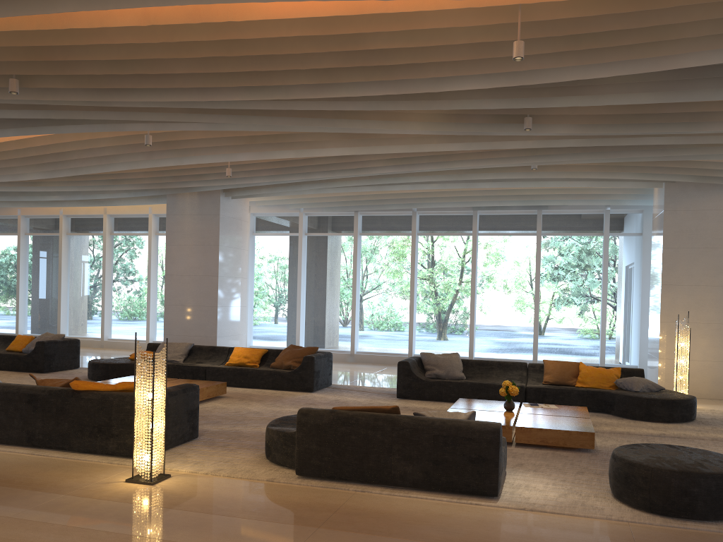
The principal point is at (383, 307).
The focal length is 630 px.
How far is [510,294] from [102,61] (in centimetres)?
970

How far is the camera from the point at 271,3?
5.43m

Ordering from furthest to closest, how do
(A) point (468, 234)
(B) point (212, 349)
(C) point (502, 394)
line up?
(A) point (468, 234) → (B) point (212, 349) → (C) point (502, 394)

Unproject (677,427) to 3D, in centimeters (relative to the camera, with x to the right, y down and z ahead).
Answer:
(366, 150, 779)

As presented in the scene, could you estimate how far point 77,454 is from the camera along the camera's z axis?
5.73 meters

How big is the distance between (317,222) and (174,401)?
373 inches

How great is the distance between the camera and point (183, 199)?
12947mm

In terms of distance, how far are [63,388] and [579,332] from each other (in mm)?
10465

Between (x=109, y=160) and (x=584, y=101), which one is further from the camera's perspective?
(x=109, y=160)

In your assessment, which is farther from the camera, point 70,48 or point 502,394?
point 502,394

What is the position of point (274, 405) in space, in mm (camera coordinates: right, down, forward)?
(-1487, 1343, 8549)

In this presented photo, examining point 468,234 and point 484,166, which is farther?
point 468,234

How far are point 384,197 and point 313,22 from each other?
8.06m

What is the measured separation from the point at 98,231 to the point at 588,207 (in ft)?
40.6

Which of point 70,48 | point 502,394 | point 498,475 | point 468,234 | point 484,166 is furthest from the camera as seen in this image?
point 468,234

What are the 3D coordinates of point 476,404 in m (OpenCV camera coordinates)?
(1.16, 1.21, 7.83)

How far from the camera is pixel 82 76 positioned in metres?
6.39

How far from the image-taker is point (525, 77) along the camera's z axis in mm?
5696

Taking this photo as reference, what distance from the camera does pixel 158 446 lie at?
5.04m

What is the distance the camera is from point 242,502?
15.0 feet

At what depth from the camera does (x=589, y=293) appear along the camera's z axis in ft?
44.0

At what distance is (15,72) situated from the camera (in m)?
6.29

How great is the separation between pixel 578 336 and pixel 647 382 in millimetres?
4768
